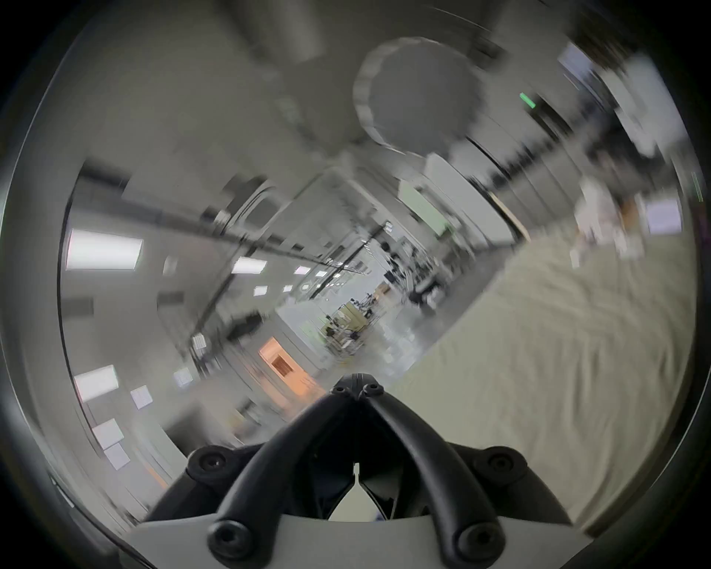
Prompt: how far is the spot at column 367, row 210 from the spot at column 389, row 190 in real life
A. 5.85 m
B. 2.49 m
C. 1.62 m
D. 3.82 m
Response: C.

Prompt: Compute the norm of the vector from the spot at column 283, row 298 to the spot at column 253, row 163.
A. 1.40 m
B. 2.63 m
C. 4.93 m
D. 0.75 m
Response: C.

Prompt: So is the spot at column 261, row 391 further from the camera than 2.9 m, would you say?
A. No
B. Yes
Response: B.

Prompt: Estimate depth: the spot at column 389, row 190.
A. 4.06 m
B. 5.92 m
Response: B.

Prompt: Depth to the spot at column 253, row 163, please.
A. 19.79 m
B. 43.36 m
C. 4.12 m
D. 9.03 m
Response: C.

